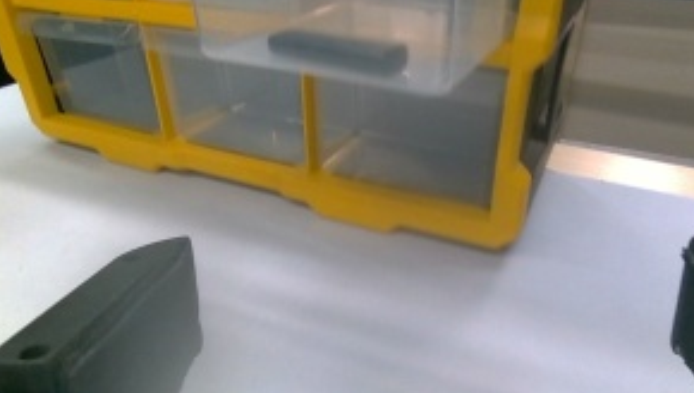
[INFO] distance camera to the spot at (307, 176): 339 millimetres.
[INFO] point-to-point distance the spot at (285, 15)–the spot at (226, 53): 32 millimetres.
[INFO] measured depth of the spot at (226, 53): 229 millimetres.
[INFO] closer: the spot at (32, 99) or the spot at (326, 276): The spot at (326, 276).
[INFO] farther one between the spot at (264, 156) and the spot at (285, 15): The spot at (264, 156).
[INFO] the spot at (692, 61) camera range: 1306 millimetres.
